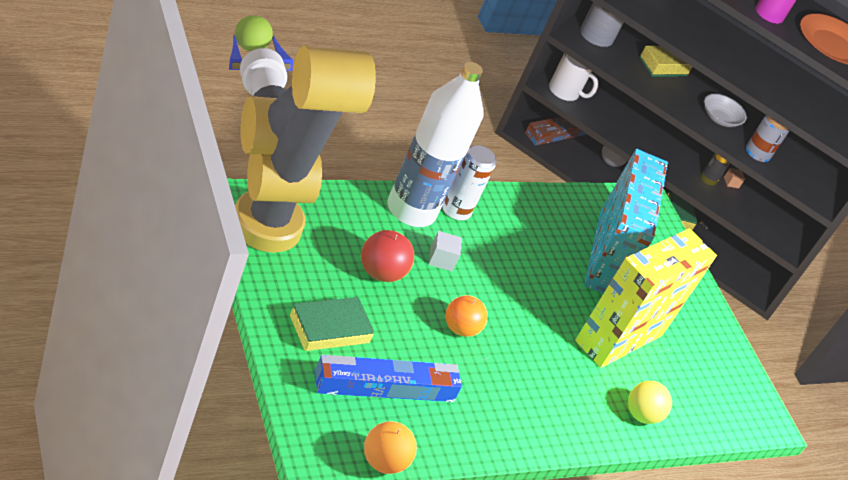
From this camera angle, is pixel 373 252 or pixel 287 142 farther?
pixel 373 252

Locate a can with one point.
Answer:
(469, 182)

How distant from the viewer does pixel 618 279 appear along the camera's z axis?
2.097 metres

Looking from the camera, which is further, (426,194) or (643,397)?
(426,194)

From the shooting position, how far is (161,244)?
166.6 cm

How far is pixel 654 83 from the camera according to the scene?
3.304 meters

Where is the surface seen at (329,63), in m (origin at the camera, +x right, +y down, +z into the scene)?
(-0.128, -0.239, 1.841)

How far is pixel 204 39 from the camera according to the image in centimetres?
342.4

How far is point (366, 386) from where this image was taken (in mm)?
1970

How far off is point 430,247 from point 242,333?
384 millimetres

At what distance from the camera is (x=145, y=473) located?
68.88 inches

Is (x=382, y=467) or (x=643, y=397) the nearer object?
(x=382, y=467)

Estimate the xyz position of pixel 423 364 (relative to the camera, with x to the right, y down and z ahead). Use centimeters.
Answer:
(-0.1, 18.4, 201.4)

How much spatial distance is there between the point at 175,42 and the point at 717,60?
1.831 m

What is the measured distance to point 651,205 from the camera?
226.0 centimetres

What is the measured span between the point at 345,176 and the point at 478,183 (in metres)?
1.022

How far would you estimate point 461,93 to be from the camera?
6.907 ft

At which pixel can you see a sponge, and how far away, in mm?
(331,323), 2029 mm

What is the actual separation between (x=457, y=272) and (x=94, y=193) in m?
0.596
